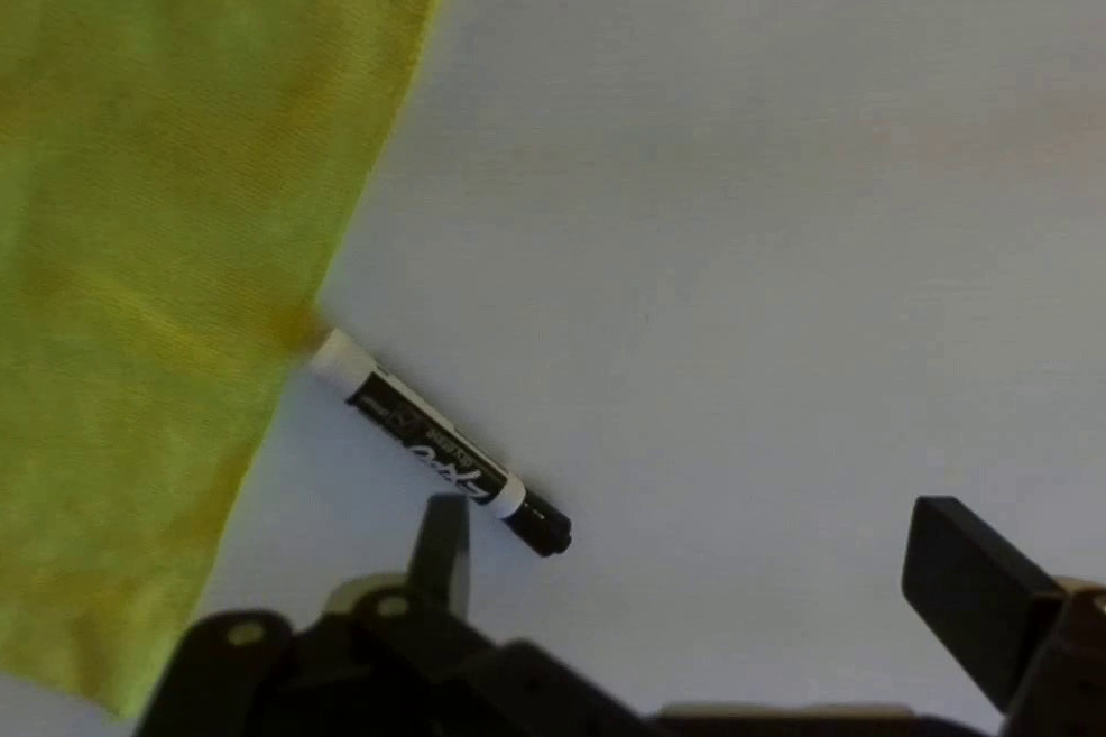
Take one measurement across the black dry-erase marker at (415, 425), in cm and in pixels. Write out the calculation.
Actual size ≈ 12.1 cm
Endpoints: (319, 345), (564, 549)
Size in the image = √((564 − 319)² + (549 − 345)²) = 319 px
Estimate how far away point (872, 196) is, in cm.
27.4
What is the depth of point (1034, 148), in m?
0.27
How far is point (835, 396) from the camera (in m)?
0.31
